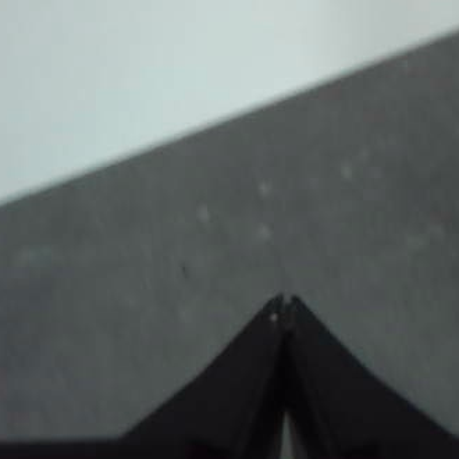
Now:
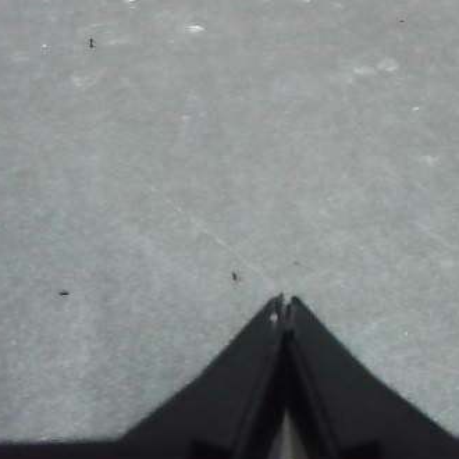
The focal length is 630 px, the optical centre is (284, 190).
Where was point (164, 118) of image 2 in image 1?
hidden
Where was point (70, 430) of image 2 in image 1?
out of view
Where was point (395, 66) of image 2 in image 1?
[441, 233]
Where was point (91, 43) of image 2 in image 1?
[184, 272]
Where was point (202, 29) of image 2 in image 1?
[269, 232]
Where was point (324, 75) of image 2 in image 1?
[382, 259]
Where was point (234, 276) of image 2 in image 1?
out of view
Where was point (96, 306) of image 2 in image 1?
out of view
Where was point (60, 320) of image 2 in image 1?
out of view
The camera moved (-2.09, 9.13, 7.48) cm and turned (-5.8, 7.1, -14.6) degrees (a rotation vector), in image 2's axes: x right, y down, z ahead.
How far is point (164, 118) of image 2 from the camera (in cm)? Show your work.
In image 1: hidden, so can't triangulate
Depth by eye ≈ 38.1 cm
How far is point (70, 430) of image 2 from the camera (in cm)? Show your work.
In image 1: out of view, so can't triangulate
Depth by eye ≈ 22.0 cm
